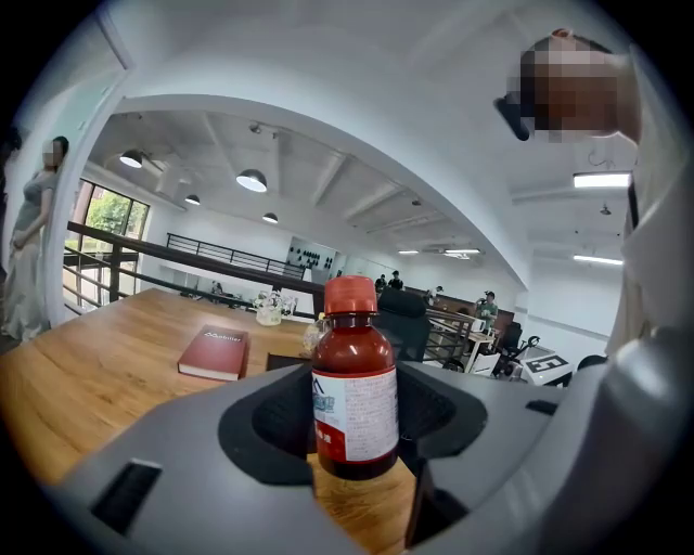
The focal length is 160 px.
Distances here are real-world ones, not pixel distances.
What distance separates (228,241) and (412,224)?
616.3cm

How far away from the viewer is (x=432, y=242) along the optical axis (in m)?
5.215

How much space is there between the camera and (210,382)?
0.293 metres

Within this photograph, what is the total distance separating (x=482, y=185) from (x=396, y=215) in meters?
3.028

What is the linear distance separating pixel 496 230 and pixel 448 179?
125.0 cm

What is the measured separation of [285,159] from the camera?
3.399m

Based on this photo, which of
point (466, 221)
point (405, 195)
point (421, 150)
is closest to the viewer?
point (421, 150)

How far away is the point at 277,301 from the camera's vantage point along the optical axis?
28.76 inches

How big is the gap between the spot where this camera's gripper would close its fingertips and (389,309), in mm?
932

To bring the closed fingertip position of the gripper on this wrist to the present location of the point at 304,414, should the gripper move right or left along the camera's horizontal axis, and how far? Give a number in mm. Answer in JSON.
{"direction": "left", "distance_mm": 34}

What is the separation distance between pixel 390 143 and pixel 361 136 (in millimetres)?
276

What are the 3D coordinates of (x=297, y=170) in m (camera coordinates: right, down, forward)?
(-1.368, -2.925, 3.830)

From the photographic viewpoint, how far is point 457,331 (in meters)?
2.043

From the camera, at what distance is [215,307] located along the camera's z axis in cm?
69.6

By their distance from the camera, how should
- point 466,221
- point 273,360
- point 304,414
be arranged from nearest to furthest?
1. point 304,414
2. point 273,360
3. point 466,221

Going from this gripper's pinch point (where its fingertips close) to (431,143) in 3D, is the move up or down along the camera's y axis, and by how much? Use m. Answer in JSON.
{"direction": "up", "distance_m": 1.459}

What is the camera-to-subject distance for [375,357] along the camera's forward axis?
82 mm

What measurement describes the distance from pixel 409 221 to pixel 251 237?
17.574ft

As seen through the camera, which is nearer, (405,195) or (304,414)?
(304,414)

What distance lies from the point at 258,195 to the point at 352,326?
6.384m

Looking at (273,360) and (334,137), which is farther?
(334,137)

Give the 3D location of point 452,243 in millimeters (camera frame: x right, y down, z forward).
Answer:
(3355, -1154, 4694)

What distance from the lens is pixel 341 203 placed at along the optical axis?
5238 mm

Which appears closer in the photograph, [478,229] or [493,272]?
[478,229]

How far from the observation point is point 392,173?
4.327 feet

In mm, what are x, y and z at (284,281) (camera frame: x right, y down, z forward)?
(-408, 14, 1006)

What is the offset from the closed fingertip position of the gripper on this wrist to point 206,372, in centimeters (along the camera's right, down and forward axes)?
(-35.8, 17.7, 18.4)
